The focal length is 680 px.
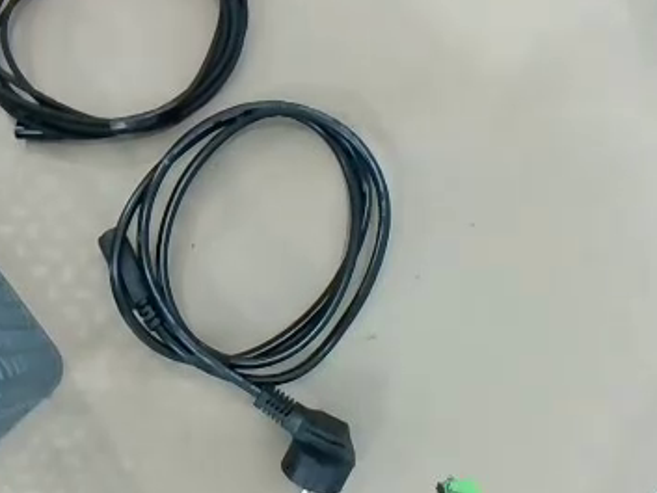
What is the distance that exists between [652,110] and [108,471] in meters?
0.42

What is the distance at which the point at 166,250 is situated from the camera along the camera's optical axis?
36.6cm

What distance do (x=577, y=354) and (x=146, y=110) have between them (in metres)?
0.30

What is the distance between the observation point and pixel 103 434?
1.205 feet

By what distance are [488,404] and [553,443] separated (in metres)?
0.05

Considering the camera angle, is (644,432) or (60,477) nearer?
(60,477)

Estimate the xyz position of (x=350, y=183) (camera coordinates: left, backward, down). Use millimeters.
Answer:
(-13, -386, -36)

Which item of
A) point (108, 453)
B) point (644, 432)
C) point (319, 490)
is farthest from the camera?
point (644, 432)

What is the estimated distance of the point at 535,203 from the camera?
1.318 ft

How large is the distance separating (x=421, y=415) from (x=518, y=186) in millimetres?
149

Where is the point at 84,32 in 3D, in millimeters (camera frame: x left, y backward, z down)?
(151, -393, -138)

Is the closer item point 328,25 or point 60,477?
point 60,477

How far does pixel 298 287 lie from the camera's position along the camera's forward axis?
385 millimetres

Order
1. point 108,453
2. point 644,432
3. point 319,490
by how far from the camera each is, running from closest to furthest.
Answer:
point 319,490, point 108,453, point 644,432

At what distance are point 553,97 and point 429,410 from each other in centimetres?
21.1

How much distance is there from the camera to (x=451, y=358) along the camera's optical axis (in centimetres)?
38.8

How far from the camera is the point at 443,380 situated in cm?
38.6

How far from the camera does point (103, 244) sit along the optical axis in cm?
36.1

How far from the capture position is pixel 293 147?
0.39 m

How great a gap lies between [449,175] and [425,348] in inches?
4.07

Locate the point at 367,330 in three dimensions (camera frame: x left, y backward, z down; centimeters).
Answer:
(-2.3, -38.6, 4.8)

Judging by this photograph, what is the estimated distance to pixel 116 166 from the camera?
15.16 inches

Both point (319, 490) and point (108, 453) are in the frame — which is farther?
point (108, 453)
